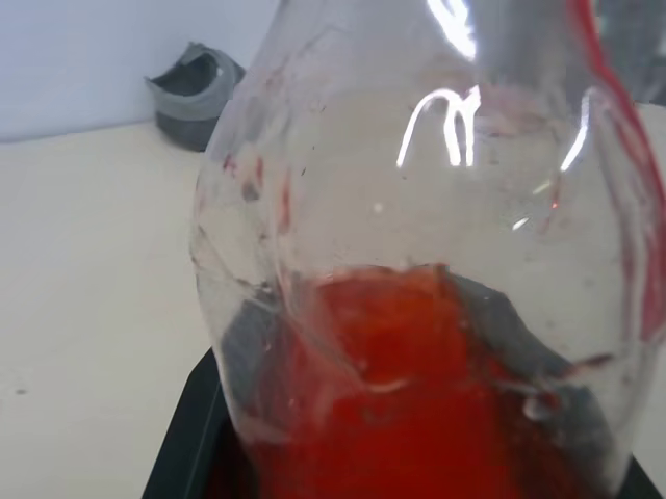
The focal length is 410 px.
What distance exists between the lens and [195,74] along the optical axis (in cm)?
46.9

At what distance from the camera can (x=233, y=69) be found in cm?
43.1

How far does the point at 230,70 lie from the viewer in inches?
16.90
